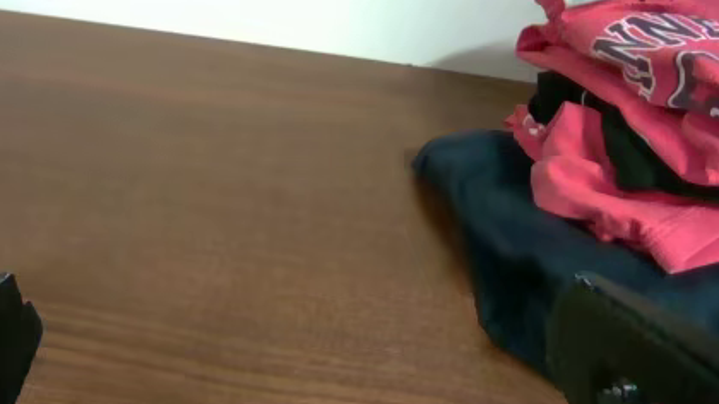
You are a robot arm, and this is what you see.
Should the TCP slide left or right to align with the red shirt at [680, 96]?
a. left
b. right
b.
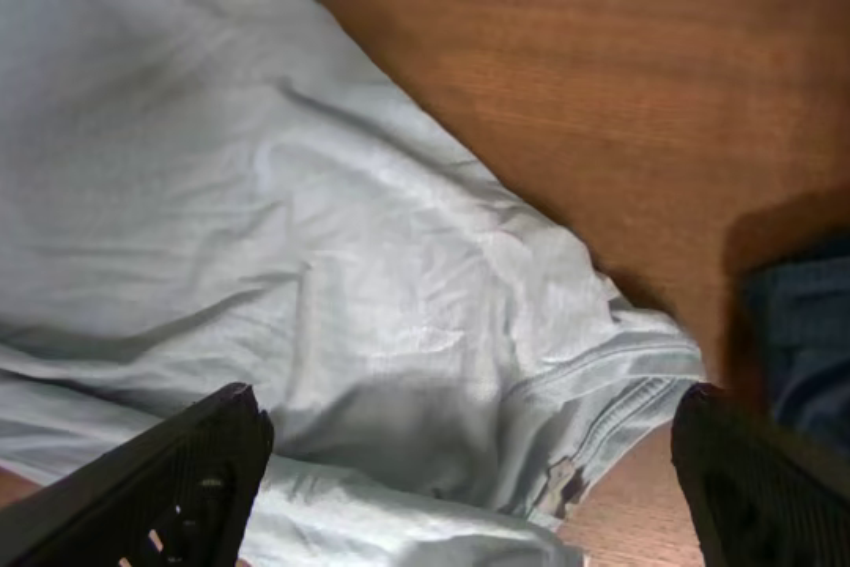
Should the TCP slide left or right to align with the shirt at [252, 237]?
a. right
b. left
b.
